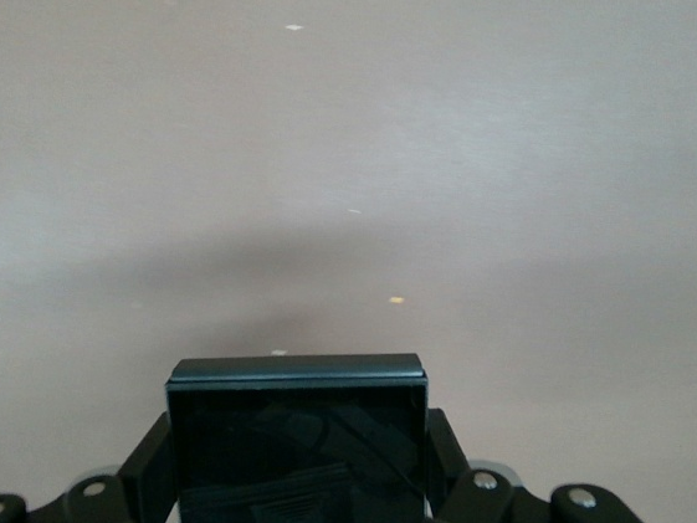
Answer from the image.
distance camera to the phone at pixel (297, 441) (millimetres) = 137
the point at (655, 131) distance from viewpoint (millimetres) = 285
far object the point at (179, 442) vs the point at (659, 153) = point at (659, 153)
shallower of the point at (14, 213) and the point at (277, 431) = point at (277, 431)
